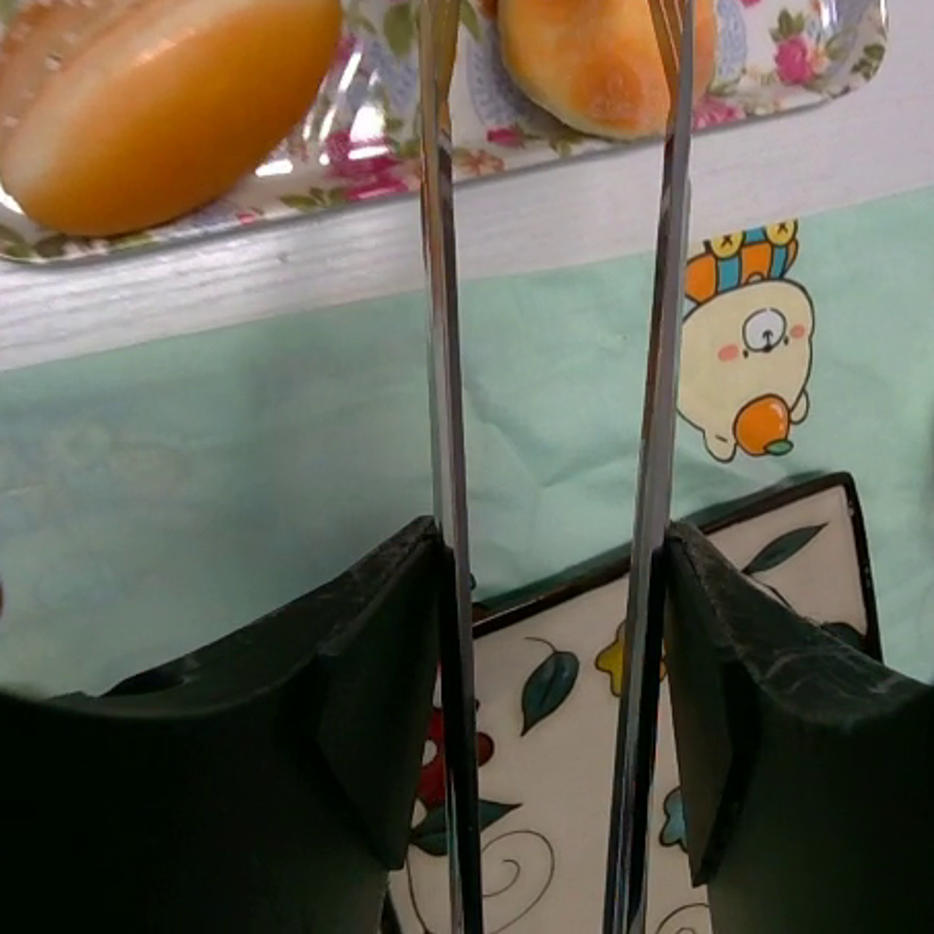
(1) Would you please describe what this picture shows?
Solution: A gripper holds metal tongs over a table with bread on a floral tray, a pale green cloth with a cartoon character, and a decorated plate with a dark rim.
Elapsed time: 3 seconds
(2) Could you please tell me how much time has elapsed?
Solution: 3 seconds
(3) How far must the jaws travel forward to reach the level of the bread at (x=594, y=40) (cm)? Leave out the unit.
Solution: 14.0
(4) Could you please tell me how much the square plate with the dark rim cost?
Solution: The photo doesn't show what the plate cost, so I can't tell.
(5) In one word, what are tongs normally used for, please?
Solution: Gripping
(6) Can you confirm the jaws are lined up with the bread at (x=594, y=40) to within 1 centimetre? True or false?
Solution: False
